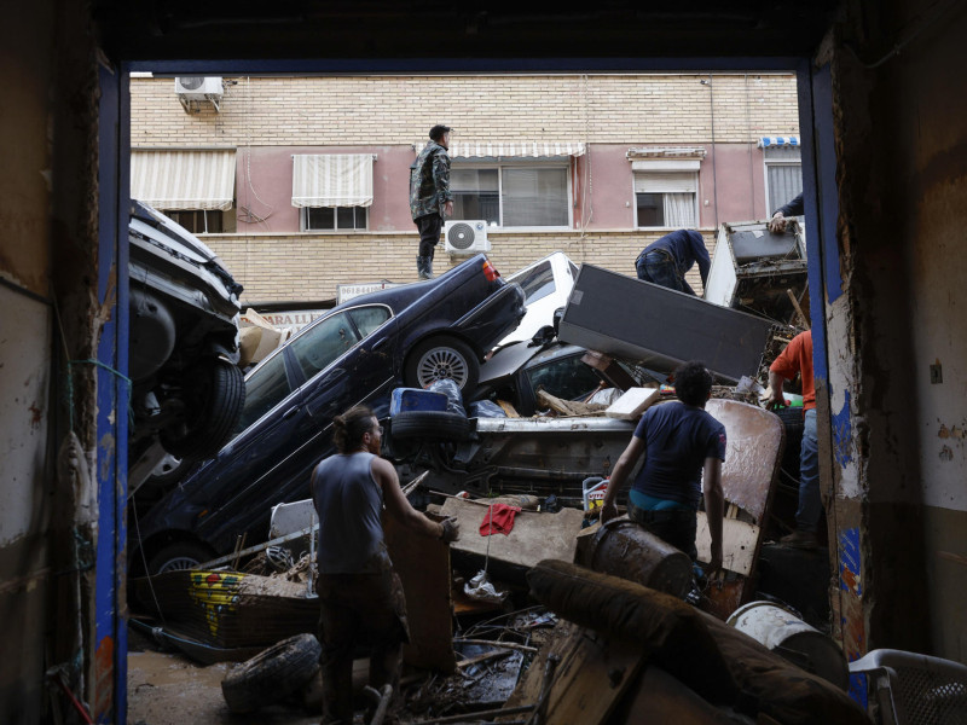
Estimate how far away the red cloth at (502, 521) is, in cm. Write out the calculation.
Endpoints: (479, 533), (520, 508)
True size ≈ 37.7 cm
Size in pixels = sqrt((520 - 479)^2 + (533 - 508)^2) = 48 px
Focal length ≈ 840 px
Depth = focal length * true size / size in pixels = 840 * 37.7 / 48 = 659.8 cm
